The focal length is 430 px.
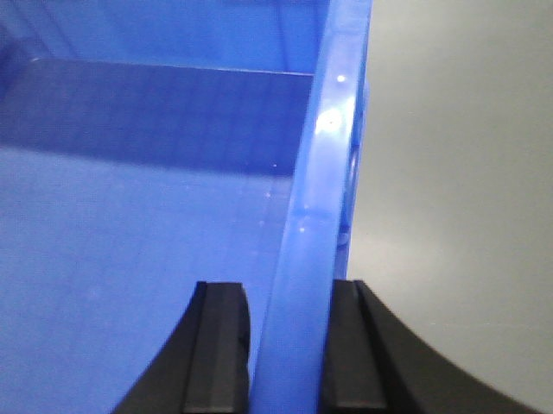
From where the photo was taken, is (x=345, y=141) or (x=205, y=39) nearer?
(x=345, y=141)

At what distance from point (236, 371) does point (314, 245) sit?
0.036m

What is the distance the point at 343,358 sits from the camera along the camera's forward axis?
8.6 cm

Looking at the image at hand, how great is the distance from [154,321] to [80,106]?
0.656 feet

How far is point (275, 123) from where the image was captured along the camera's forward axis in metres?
0.332

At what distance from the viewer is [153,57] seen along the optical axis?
14.25 inches

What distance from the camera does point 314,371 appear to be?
0.091 meters

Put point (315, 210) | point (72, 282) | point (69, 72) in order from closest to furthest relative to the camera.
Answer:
point (315, 210) < point (72, 282) < point (69, 72)

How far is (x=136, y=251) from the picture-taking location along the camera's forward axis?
0.292m

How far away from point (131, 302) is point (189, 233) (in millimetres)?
58

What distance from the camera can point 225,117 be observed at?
34.0cm

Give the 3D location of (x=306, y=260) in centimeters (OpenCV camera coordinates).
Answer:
(0.8, 1.8, 11.3)

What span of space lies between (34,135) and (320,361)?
1.116ft

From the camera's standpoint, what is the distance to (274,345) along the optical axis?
9.7cm

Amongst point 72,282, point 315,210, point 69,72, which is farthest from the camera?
point 69,72

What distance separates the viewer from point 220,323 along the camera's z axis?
95 millimetres

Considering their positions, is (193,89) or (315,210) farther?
(193,89)

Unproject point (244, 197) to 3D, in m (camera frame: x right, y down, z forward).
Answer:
(-0.022, 0.005, 0.305)

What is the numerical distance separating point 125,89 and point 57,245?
0.144 meters

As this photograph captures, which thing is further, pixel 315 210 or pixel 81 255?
pixel 81 255

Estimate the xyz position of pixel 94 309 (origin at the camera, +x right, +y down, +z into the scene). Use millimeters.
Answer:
(-117, 77, 276)

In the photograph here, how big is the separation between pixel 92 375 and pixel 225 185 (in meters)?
0.148

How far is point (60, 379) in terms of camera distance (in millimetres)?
256
